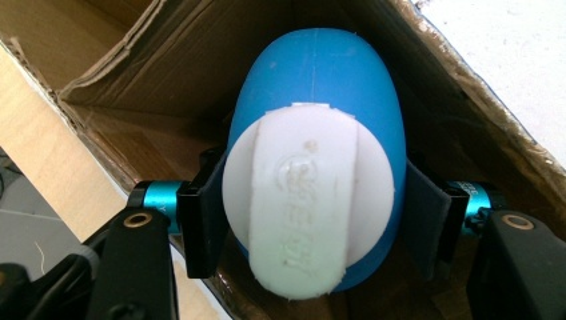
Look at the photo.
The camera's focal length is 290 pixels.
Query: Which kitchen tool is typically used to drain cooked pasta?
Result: A colander
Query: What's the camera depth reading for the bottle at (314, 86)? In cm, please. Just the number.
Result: 7.8
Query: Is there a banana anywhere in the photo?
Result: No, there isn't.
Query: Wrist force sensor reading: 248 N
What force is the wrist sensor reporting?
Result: 248 N
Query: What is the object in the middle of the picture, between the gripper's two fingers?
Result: It is a blue plastic bottle with a white cap.
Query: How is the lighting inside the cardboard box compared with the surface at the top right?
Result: Dimmer and more shadowed
